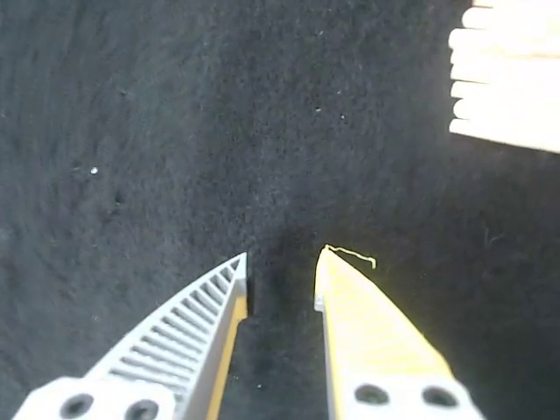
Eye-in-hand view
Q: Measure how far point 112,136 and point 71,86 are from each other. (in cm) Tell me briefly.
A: Around 2.2 cm, point to point.
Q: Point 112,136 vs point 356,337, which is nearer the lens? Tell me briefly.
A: Point 356,337 is in front.
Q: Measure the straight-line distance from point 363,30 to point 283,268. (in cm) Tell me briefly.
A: About 8.0 cm, straight-line.
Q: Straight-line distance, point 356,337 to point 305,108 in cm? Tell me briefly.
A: They're about 7.3 cm apart.
